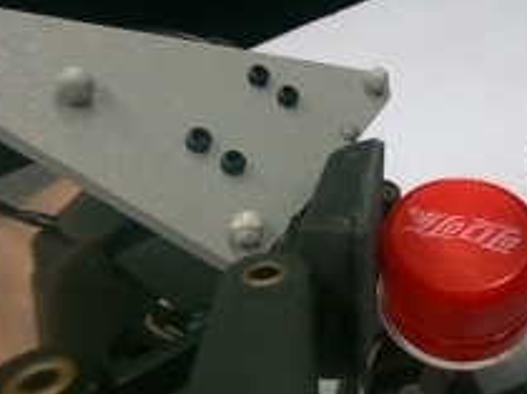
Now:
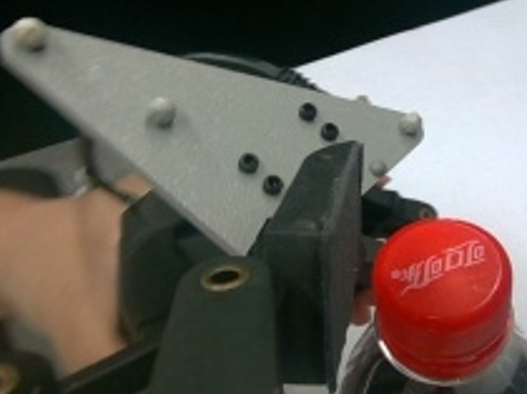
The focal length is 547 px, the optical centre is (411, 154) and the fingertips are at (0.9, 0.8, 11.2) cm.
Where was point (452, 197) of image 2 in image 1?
[401, 174]
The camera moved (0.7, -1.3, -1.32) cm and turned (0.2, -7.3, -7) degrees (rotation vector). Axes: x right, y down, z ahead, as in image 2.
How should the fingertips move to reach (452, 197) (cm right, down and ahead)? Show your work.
Same point in image 1: (401, 174)
Lens distortion: small
Without the rotation = (401, 174) rotated by (-0.2, 7.3, 7) degrees = (468, 179)
Parallax in y = 179 - 197 = -18 px
Pixels from centre = 179 - 154 = 25 px
Depth = (focal length * move down - pixels from centre * move ahead) / parallax = (547 * (-1.3) - 25 * (-1.32)) / (-18) = (-711.1 - (-33)) / (-18) = -678.1 / (-18) = 37.7 cm
Right of the camera = (x - centre x) * depth / focal length = (452 - 411) * 37.7 / 547 = 2.8 cm
Down from the camera = (y - centre y) * depth / focal length = (197 - 154) * 37.7 / 547 = 3.0 cm
From the fingertips = (right, down, depth) - fingertips = (2.8, 3.0, 37.7) - (0.9, 0.8, 11.2) = (1.9, 2.2, 26.5) cm
If I closed now, would that point be between the fingertips? no
